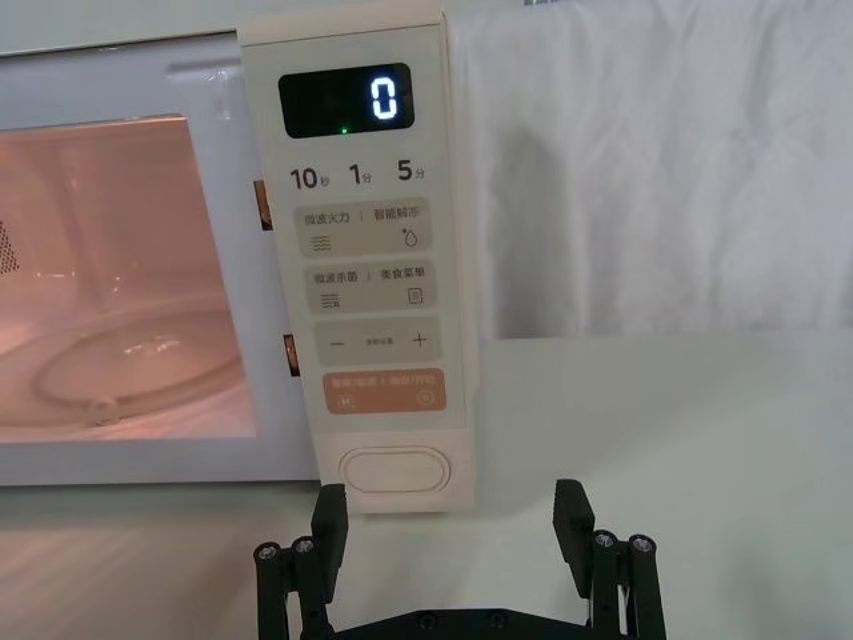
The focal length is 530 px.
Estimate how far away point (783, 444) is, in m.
0.33
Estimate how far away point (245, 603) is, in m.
0.25
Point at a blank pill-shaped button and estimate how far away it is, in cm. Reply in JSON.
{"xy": [396, 472], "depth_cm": 27.1}
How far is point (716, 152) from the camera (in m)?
0.50
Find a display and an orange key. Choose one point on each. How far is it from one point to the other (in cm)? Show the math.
Display: pixel (348, 100), depth: about 20.6 cm
Orange key: pixel (384, 390), depth: about 25.3 cm
Offset in the image plane: about 12.0 cm
Depth offset = 25.3 - 20.6 = 4.7 cm
Straight-line distance = sqrt(offset in the image plane^2 + depth offset^2) = sqrt(12.0^2 + 4.7^2) = 12.9 cm
